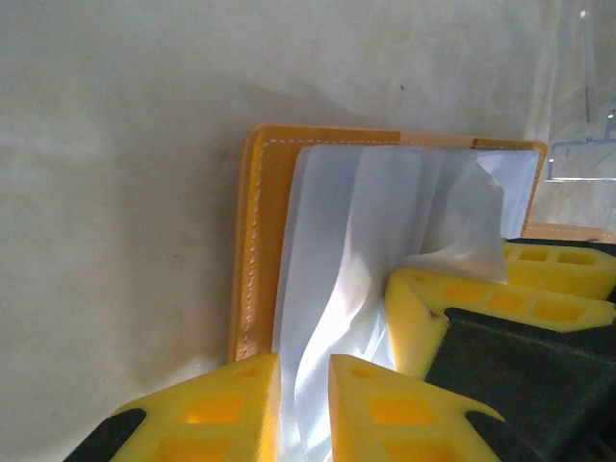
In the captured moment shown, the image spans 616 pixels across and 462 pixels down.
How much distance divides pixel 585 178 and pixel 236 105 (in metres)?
0.249

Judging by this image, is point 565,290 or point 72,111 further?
point 565,290

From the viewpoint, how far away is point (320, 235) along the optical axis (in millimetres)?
99

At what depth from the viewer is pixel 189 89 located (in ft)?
0.254

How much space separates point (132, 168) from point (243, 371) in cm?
4.7

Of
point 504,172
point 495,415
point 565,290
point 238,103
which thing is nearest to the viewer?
point 495,415

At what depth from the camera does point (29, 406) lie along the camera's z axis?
0.075 m

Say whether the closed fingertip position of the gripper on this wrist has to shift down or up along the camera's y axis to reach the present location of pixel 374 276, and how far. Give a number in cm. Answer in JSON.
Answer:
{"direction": "up", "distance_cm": 2.1}

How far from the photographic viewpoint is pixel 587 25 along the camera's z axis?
0.179 meters

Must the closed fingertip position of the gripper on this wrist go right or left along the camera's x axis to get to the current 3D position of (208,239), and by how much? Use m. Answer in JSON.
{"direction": "left", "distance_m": 0.023}

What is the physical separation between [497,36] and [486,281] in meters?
0.092

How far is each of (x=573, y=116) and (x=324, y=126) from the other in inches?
6.82

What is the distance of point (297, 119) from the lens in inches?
3.76

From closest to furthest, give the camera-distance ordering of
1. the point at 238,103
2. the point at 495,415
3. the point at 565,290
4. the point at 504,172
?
the point at 495,415
the point at 238,103
the point at 565,290
the point at 504,172

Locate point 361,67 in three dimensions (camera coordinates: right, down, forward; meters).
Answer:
(0.016, -0.045, 0.103)

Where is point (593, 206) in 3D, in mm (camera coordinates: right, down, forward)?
(207, -20, 266)

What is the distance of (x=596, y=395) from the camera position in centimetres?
7.6

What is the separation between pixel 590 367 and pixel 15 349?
11.2 centimetres

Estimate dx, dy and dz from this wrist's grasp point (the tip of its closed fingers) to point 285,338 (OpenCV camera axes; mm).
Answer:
(-5, -6, 8)

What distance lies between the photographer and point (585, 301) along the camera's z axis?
0.302ft

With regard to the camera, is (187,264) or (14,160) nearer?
(14,160)

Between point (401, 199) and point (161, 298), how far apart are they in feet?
0.245

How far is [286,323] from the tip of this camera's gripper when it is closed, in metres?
0.013

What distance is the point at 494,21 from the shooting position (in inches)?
5.27

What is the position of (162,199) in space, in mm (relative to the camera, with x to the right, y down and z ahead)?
(-30, -7, 80)

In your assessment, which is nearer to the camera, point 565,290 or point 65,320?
point 65,320

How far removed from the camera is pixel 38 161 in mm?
65
